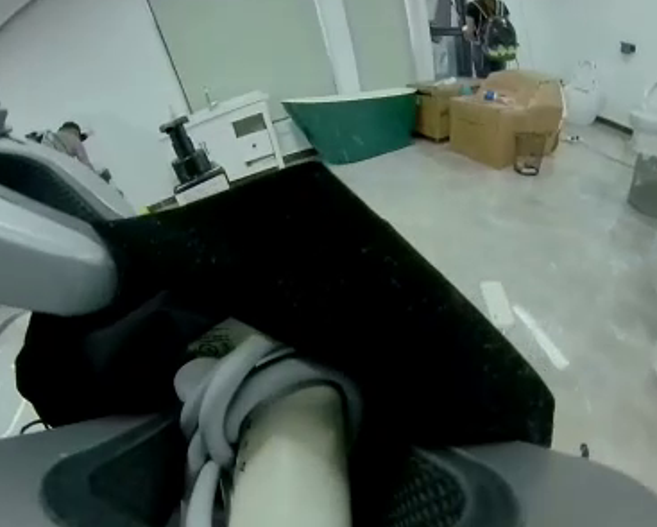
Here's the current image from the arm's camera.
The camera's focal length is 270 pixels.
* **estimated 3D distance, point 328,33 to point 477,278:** 8.8 feet
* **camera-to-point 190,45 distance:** 6.8 feet
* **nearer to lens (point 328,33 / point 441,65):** point 328,33
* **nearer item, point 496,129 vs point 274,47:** point 496,129
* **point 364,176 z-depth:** 7.3 feet
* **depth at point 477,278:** 4.0 feet
